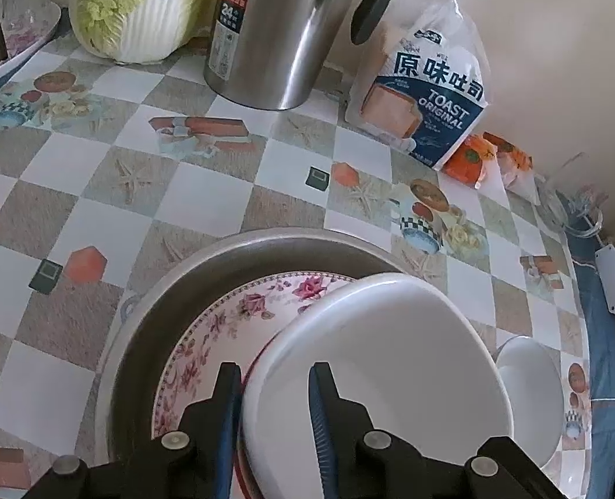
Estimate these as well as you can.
the spot at pixel column 274, row 25 behind the spot at pixel column 31, row 220 (depth) ... 7 cm
the spot at pixel column 488, row 203 behind the bench near column 0, row 255 (depth) ... 23 cm
the spot at pixel column 113, row 137 behind the spot at pixel column 364, row 260 (depth) ... 5 cm
camera range to the spot at pixel column 469, row 431 ... 13 cm
measured depth of the spot at pixel column 293, row 437 ... 13 cm
distance from the spot at pixel column 469, row 431 to the spot at pixel column 293, row 437 ... 8 cm
